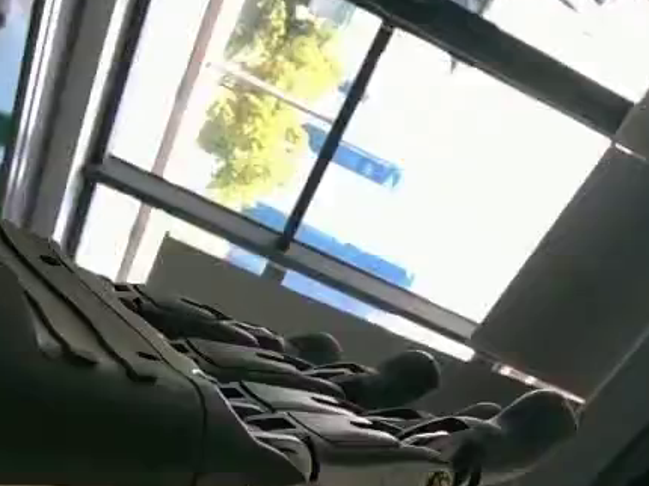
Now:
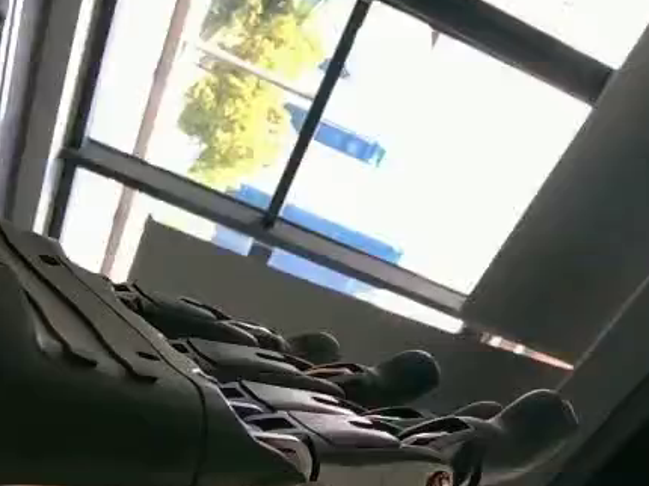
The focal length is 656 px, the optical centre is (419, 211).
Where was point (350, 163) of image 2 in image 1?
[366, 185]
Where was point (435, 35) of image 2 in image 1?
[454, 63]
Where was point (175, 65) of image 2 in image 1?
[198, 84]
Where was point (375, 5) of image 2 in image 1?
[396, 32]
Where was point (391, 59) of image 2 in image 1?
[412, 86]
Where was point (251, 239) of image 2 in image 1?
[265, 259]
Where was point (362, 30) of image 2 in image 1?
[384, 56]
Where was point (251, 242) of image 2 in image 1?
[265, 262]
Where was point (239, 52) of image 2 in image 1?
[259, 72]
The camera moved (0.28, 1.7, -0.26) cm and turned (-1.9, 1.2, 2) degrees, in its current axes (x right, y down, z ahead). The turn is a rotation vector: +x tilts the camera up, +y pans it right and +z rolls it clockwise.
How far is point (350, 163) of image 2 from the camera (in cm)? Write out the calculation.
In image 1: (366, 185)
Lens distortion: small
Corrected for the turn = (366, 185) rotated by (1.9, -1.2, -2) degrees = (351, 165)
Shift in y = 165 − 163 = 2 px, too small to triangulate
Depth ≈ 330.7 cm
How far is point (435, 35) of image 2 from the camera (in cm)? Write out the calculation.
In image 1: (454, 63)
Lens distortion: small
Corrected for the turn = (454, 63) rotated by (1.9, -1.2, -2) degrees = (435, 39)
Shift in y = 39 − 35 = 4 px, too small to triangulate
Depth ≈ 298.2 cm
